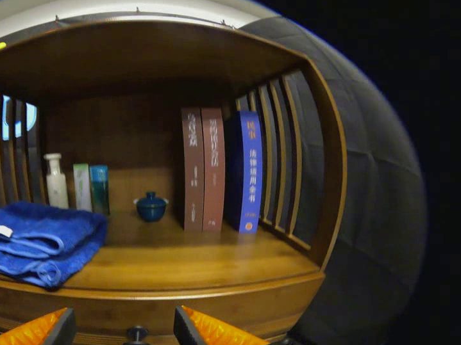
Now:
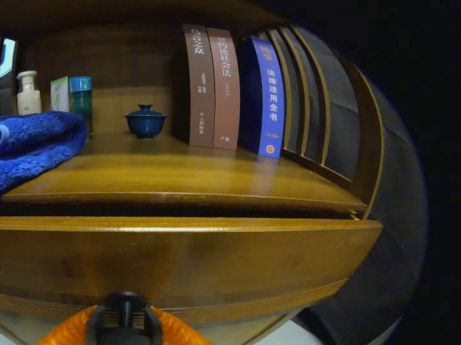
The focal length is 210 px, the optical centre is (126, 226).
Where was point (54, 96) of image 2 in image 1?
[77, 181]
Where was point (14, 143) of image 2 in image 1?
[67, 251]
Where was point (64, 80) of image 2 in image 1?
[85, 167]
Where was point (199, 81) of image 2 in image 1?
[191, 175]
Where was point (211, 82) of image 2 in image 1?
[202, 174]
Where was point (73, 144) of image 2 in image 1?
[98, 238]
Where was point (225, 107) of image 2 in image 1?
[212, 197]
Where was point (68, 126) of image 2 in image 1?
[96, 226]
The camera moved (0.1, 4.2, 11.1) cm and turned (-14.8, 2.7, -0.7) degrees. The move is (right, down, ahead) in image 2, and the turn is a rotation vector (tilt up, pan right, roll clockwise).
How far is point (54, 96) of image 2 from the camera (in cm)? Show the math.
Match in image 1: (77, 181)
Lens distortion: too large to triangulate
Depth ≈ 28.9 cm
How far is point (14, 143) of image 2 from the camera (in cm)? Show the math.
Match in image 1: (67, 251)
Lens distortion: too large to triangulate
Depth ≈ 13.2 cm
